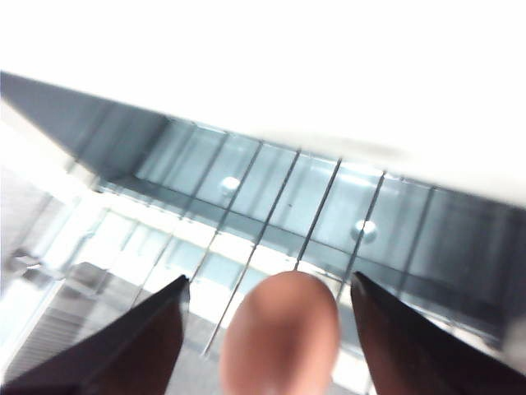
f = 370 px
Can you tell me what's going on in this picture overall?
Two dark gripper fingers reach in from the bottom, with a rounded pinkish-brown object between them. Behind it are thin dark parallel lines over a grey-blue surface with some bright reflections. Much of the view is blurry, and a large white area fills the top.
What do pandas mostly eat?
Giant pandas mostly eat bamboo.
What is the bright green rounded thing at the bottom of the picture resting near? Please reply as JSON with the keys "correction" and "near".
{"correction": "The rounded thing is pinkish-brown, not bright green.", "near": "two dark gripper fingers, one on each side"}
Need to align with the egg located at (281, 333): what's my horizontal and vertical correction? Answer in a sentence.
The planar move that aligns the end effector with the egg located at (281, 333) is 3 mm to the right and 20 mm down.
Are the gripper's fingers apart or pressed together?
Apart
